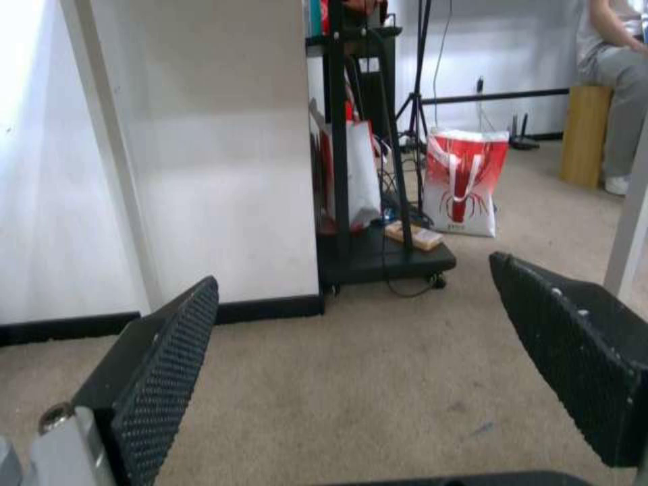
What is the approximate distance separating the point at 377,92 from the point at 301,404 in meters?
2.317

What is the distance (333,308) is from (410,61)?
7.261 ft

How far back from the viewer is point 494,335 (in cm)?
81.6

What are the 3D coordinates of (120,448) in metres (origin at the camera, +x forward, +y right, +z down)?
(0.064, -0.041, 0.029)

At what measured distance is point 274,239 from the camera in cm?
86.0

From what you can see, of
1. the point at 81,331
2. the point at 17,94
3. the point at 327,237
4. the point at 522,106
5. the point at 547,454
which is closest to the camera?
the point at 547,454

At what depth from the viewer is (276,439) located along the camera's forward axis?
0.611m

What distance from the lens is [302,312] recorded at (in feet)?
3.011

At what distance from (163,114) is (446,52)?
2.579 meters

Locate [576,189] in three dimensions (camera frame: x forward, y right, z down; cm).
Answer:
(173.6, 132.4, -24.2)

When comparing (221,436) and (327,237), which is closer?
(221,436)

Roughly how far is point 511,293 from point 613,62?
2.030 meters

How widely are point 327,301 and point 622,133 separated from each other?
157.8 centimetres

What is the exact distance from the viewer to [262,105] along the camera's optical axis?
76.5cm

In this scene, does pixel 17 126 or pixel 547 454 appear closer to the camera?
pixel 547 454

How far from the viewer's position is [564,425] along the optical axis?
59.6 centimetres

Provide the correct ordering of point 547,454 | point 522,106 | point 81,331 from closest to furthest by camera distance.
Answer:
point 547,454
point 81,331
point 522,106

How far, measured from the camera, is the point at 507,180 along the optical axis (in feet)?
6.344

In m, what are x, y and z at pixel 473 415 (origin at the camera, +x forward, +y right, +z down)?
(0.626, 0.280, 0.237)

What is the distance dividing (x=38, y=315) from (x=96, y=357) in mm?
212

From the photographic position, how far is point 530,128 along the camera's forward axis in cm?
284.9

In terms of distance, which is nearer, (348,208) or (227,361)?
(227,361)

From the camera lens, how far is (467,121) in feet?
9.243
